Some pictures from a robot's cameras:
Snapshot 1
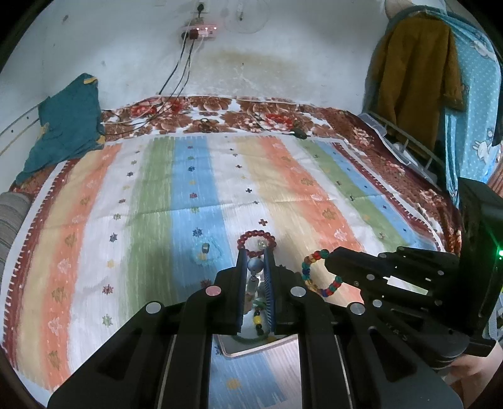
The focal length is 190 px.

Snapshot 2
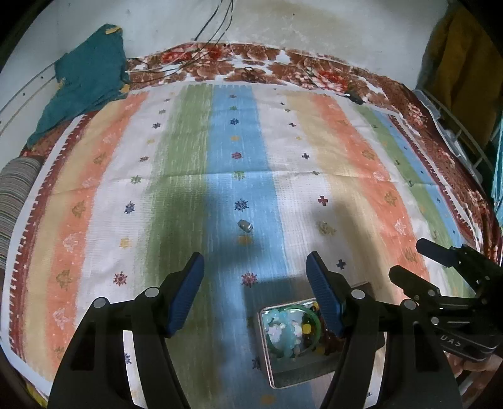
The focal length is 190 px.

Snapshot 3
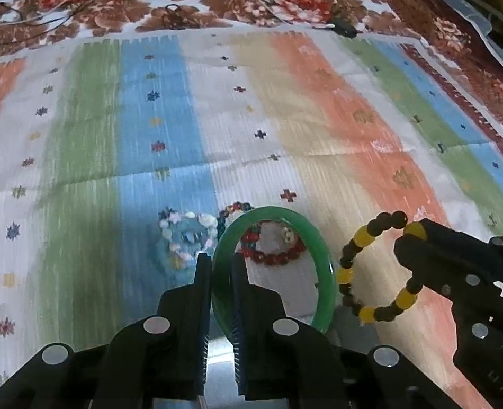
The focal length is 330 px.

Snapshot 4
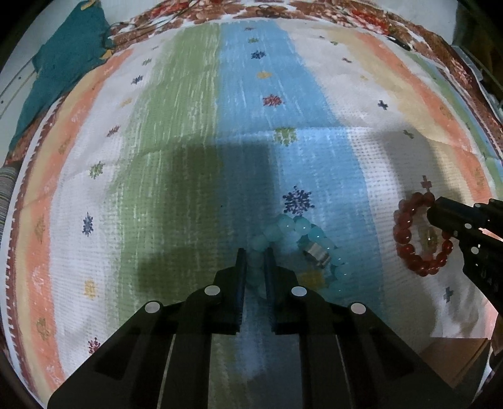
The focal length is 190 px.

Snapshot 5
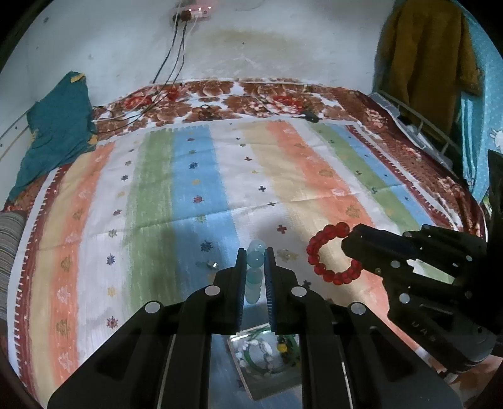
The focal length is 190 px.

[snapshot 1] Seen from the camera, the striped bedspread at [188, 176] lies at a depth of 50.6 cm.
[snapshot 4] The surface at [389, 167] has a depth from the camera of 14.2 cm.
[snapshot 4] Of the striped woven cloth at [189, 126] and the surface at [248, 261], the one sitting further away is the striped woven cloth at [189, 126].
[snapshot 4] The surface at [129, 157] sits 15.3 cm from the camera.
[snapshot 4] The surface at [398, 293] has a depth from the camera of 10.9 cm.
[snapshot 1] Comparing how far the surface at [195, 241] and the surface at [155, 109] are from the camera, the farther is the surface at [155, 109].
